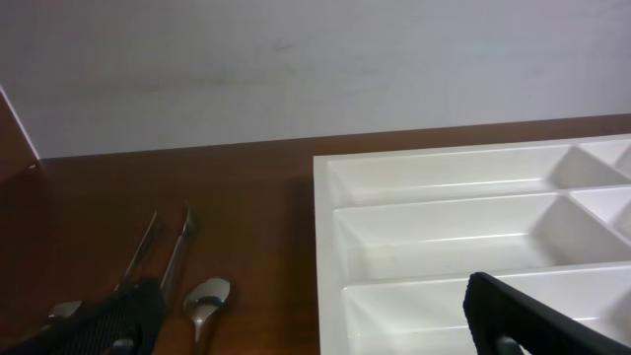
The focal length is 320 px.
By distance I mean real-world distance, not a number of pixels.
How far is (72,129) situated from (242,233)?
1.526 ft

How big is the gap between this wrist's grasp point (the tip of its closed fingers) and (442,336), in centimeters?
21.3

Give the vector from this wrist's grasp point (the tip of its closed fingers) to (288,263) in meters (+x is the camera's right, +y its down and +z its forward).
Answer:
(-0.030, 0.057, 0.246)

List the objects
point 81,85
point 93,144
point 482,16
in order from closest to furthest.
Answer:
point 482,16, point 81,85, point 93,144

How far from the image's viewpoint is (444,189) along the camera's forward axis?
441 mm

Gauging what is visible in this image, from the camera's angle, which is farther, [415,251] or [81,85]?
[81,85]

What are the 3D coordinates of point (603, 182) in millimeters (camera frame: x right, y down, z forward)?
(338, 5, 373)

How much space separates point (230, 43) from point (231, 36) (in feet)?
0.037

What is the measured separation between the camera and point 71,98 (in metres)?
0.582

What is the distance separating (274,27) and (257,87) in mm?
107

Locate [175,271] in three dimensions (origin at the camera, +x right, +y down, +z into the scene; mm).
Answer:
(-151, 100, 341)

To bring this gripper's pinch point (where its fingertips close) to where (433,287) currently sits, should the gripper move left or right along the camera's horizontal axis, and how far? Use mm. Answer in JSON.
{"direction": "right", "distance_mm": 89}

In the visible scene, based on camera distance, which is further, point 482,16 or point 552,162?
point 482,16

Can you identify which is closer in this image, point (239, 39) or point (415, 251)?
point (415, 251)

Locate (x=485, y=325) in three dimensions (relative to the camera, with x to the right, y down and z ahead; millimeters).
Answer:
(45, 40, 85)

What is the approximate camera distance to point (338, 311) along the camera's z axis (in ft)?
0.715

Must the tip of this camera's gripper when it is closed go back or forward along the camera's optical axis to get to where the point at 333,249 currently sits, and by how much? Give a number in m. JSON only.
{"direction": "forward", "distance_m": 0.180}

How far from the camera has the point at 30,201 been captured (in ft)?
1.622

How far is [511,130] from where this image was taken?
1.954 feet

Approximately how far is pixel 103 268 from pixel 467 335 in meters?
0.375

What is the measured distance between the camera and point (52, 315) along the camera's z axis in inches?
11.92

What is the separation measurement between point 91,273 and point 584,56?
82.9cm

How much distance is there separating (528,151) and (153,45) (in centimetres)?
61.2

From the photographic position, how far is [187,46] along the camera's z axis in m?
0.551

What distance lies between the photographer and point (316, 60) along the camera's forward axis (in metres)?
0.567

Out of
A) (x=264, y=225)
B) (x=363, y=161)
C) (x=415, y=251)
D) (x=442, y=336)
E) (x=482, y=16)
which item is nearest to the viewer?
(x=442, y=336)

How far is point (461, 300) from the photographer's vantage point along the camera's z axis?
0.249m
